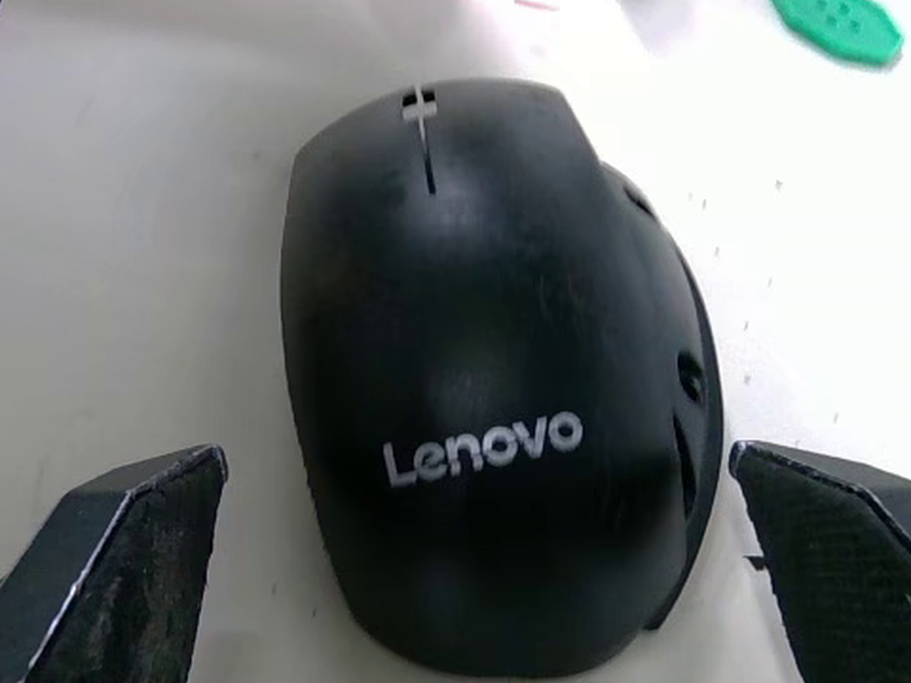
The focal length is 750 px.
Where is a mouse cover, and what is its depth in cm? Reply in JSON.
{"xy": [496, 475], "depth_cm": 9.7}
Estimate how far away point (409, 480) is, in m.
0.098
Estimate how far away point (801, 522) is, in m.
0.087
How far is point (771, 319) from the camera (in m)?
0.167
